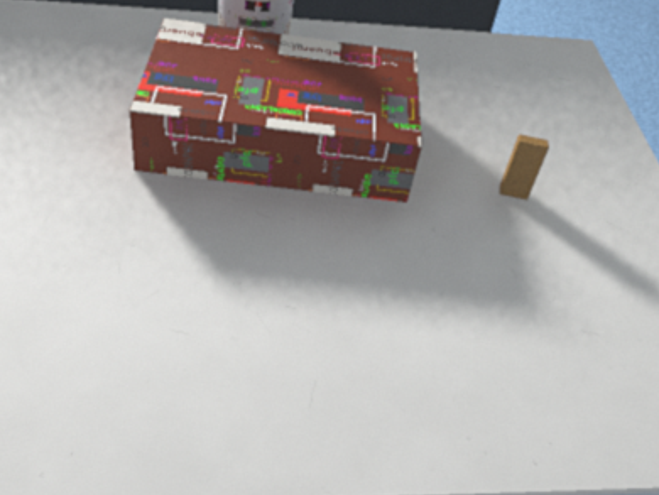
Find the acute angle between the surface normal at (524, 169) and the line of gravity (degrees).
about 90°
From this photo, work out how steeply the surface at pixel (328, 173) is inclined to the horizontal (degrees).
about 90°
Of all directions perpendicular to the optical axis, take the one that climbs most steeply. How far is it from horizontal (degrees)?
about 42°
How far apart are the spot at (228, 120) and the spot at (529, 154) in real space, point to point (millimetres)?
about 237 mm
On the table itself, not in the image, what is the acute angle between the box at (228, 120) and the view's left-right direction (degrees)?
about 3°
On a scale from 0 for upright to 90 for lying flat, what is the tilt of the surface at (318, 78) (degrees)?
about 90°
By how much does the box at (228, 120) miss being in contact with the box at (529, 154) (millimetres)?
about 79 mm
